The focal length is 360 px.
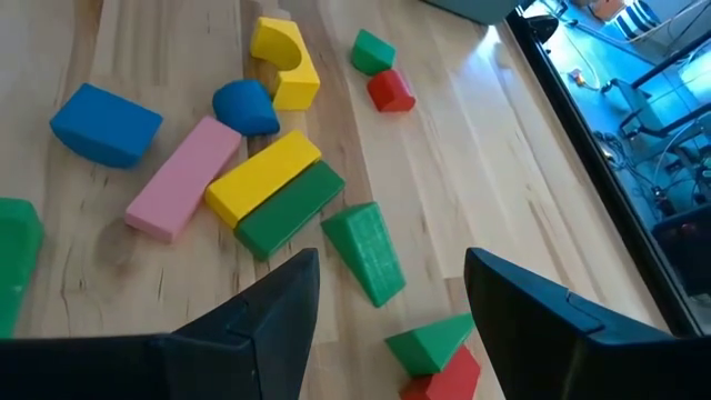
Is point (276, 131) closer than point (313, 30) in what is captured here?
Yes

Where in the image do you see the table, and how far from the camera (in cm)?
(389, 321), 22.2 cm

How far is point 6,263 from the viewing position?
139 mm

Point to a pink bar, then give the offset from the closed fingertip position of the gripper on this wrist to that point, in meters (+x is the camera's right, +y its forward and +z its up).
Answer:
(182, 179), offset (-0.105, 0.080, 0.030)

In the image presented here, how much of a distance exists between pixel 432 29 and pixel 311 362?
0.394 m

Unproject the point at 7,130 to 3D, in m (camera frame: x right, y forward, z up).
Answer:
(-0.173, 0.175, 0.034)

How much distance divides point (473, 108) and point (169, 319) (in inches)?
13.46

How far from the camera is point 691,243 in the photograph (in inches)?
88.60

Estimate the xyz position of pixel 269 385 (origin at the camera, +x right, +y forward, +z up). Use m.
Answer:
(-0.017, 0.066, -0.034)

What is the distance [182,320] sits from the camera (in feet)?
0.563

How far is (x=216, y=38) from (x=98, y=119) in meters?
0.123

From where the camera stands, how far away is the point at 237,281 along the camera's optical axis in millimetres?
192

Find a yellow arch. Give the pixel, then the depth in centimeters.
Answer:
(283, 61), 27.0 centimeters

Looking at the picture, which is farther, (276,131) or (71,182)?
(276,131)

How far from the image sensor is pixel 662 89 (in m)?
3.261

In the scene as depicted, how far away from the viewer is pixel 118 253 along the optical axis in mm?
172

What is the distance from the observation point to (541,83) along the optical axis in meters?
0.502

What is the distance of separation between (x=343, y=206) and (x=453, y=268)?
0.311 feet

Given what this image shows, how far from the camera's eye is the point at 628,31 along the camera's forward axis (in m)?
3.926

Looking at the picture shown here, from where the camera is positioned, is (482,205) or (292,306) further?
(482,205)
